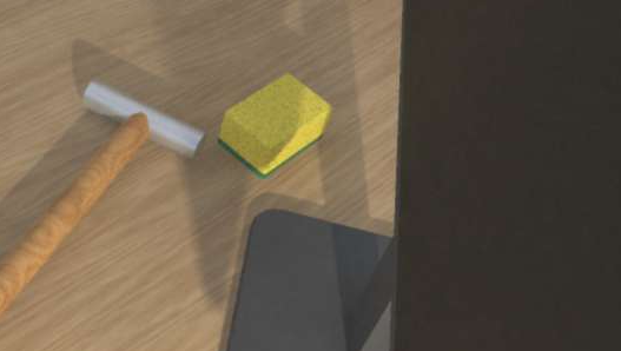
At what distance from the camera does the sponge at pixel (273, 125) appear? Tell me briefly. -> Close to 73.2 cm.
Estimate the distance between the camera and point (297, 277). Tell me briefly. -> Roughly 67.0 cm.
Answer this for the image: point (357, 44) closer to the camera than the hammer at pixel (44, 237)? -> No
